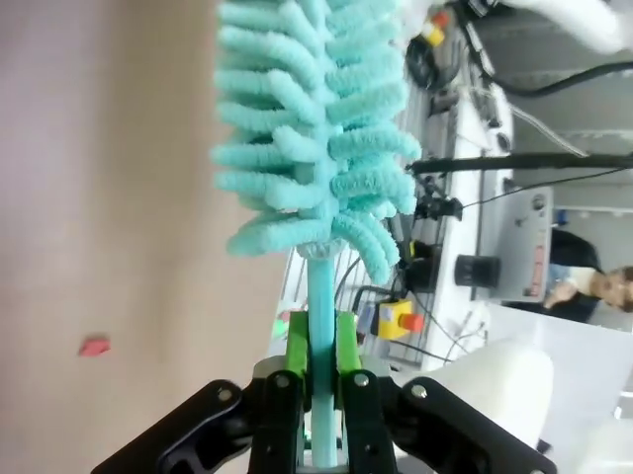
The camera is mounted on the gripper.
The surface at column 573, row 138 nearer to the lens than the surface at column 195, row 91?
no
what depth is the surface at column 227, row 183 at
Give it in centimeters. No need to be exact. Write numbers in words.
eleven centimetres
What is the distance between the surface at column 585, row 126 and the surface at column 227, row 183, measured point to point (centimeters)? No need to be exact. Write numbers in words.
three hundred one centimetres
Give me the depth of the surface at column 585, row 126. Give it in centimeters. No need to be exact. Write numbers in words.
two hundred ten centimetres
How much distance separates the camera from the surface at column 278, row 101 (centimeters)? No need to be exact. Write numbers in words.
ten centimetres
